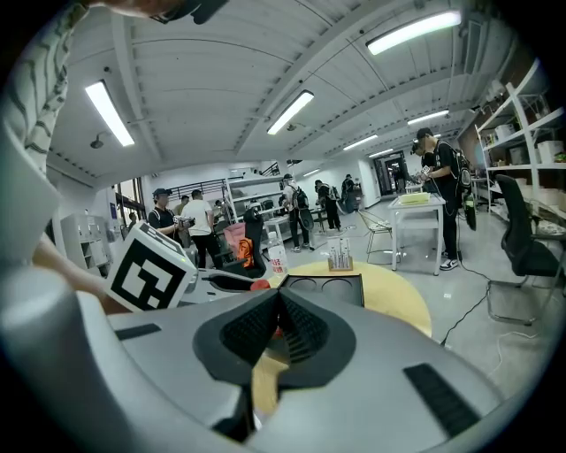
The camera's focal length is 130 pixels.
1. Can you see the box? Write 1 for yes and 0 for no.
1
